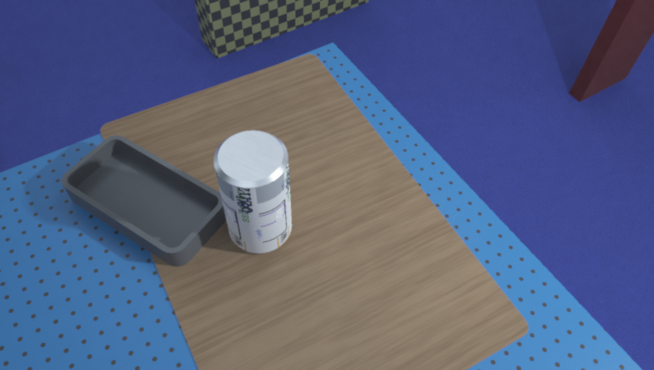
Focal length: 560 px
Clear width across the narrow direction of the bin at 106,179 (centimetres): 7
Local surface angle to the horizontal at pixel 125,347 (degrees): 0
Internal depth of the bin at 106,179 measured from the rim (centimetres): 2
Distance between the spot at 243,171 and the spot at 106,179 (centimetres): 22
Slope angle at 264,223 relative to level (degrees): 90
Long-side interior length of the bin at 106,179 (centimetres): 15
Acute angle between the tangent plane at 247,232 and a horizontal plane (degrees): 90
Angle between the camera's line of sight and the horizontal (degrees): 54
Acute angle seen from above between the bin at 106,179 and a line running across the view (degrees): 33
